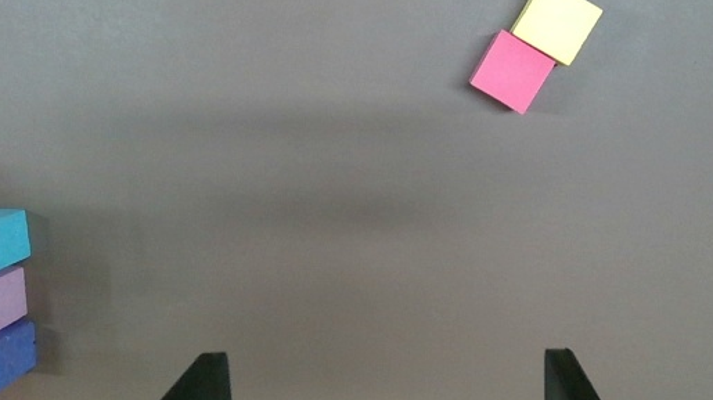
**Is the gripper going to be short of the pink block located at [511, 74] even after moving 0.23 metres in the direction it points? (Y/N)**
Y

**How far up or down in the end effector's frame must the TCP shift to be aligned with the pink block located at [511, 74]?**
0.103 metres up

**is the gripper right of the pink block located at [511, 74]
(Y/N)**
N

